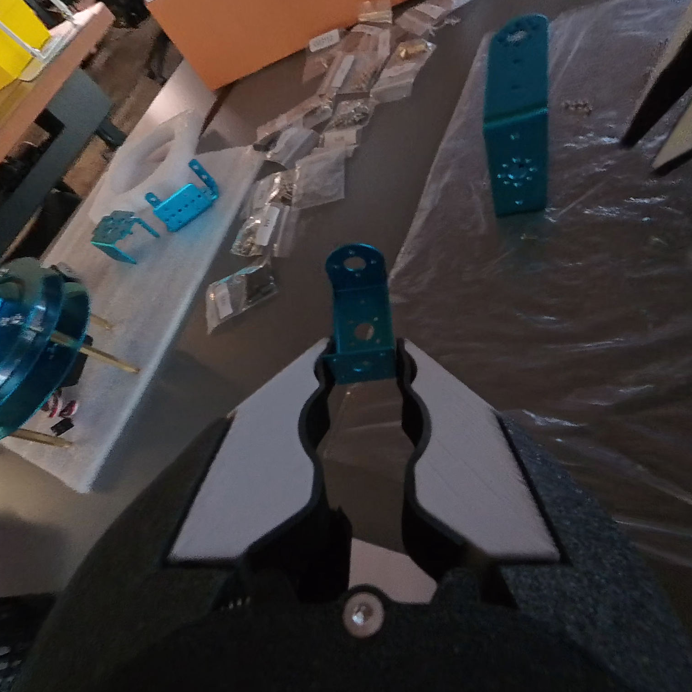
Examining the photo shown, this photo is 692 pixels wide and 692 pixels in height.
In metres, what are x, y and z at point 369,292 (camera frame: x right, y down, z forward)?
(0.010, -0.020, 0.152)

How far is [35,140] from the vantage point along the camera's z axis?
1.059m

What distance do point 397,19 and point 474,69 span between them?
0.134 m

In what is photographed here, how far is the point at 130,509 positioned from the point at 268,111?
1.323ft

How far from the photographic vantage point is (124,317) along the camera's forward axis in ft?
1.056

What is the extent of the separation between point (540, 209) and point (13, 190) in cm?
123.8

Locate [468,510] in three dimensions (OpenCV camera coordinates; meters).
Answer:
(0.024, 0.032, 0.066)

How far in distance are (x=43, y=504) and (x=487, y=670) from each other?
1.082 ft

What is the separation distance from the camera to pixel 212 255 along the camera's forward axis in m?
0.310

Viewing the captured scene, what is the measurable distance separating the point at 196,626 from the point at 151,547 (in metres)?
0.020

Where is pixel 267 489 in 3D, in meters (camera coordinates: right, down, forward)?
(-0.016, 0.030, 0.073)

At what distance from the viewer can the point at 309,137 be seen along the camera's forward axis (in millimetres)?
322

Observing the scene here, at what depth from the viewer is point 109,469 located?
0.827 feet

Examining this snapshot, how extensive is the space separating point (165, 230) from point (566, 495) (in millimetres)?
381

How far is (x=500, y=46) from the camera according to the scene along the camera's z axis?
0.176 m

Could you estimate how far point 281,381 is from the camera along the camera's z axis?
0.357ft

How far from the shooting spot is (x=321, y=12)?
1.230ft

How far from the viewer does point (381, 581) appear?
144 mm
